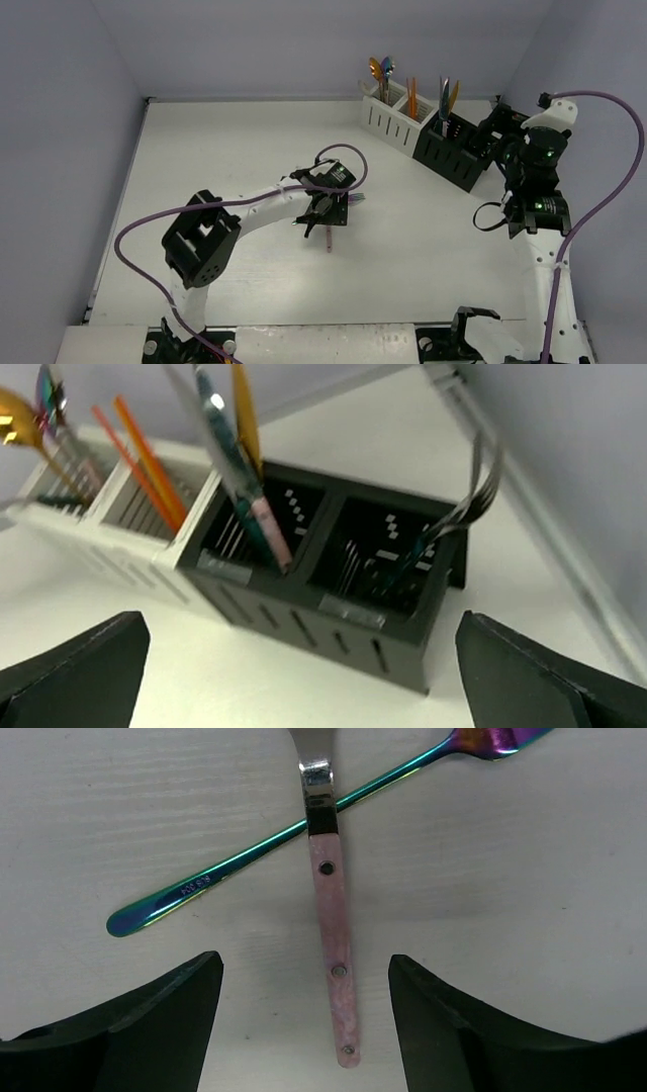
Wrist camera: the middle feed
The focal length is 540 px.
Q: lateral offset of the black caddy at (275, 599) from the end effector's fingertips. Left: 1.6 centimeters
How far must you still advance to be level with the black caddy at (275, 599)? 13.6 centimeters
